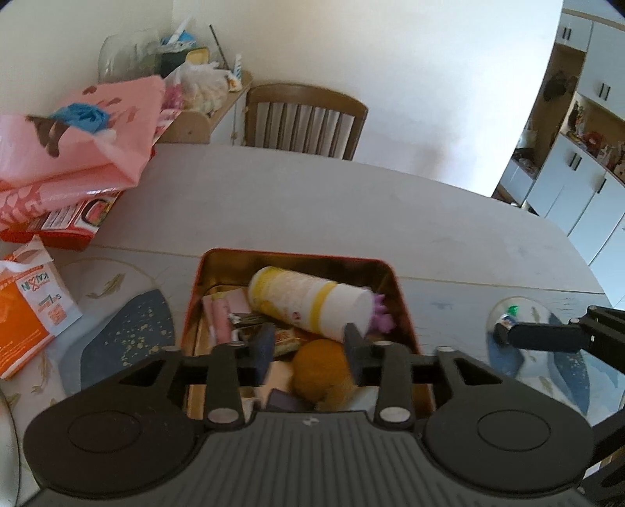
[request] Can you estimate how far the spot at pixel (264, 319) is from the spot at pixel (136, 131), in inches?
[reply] 10.8
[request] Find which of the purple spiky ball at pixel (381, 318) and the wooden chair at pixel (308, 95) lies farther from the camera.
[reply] wooden chair
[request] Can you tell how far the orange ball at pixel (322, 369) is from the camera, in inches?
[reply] 7.9
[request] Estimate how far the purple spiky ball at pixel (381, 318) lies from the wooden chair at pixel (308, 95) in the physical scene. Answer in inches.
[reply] 38.3
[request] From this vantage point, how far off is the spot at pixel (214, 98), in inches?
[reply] 23.6
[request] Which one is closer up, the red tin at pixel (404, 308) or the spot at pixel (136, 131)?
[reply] red tin at pixel (404, 308)
